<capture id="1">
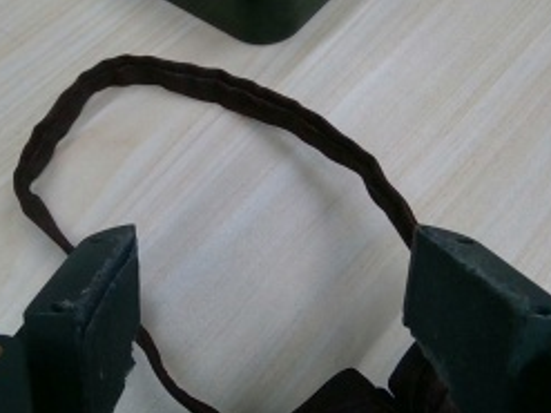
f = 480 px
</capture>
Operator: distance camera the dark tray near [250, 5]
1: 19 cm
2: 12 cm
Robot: 1
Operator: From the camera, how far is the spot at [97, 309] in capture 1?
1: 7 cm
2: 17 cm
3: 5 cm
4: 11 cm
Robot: 1
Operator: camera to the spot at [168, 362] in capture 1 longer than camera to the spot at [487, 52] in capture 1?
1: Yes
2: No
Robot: 2
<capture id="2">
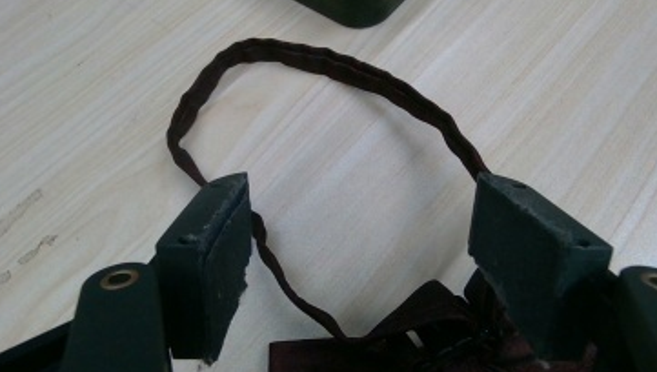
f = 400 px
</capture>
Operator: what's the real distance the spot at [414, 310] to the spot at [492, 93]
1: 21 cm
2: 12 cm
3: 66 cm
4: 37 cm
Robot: 2
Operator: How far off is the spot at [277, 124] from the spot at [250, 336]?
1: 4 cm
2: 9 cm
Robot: 2
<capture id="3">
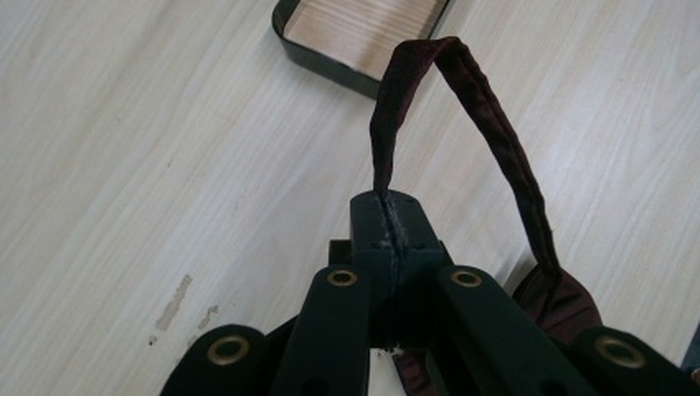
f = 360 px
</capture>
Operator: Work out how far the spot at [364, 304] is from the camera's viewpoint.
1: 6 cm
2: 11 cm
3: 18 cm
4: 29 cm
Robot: 1
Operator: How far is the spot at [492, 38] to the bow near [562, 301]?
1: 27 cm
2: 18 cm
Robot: 2
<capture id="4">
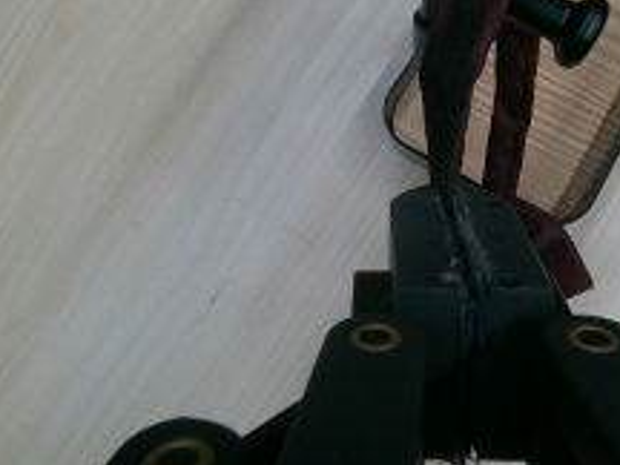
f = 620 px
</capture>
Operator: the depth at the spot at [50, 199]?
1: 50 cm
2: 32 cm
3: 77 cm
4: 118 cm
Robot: 2
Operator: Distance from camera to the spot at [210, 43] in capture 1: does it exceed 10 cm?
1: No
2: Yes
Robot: 2
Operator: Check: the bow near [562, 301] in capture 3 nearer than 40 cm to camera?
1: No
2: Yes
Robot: 2
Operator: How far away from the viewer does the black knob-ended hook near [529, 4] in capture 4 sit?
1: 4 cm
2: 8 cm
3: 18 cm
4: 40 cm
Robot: 2
